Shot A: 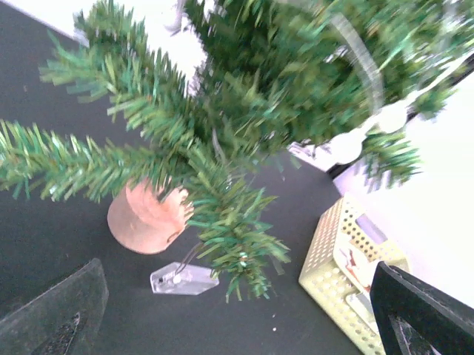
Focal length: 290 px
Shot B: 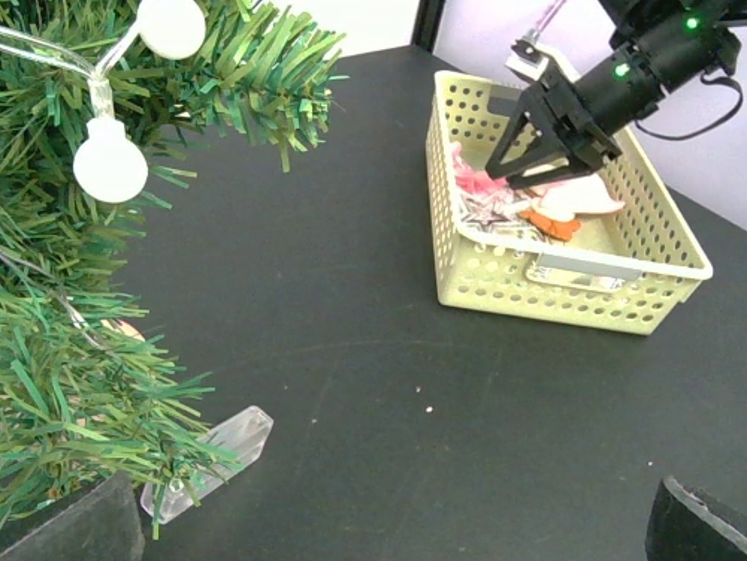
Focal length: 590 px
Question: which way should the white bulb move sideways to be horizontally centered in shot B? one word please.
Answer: Right.

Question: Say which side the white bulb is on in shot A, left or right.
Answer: Right.

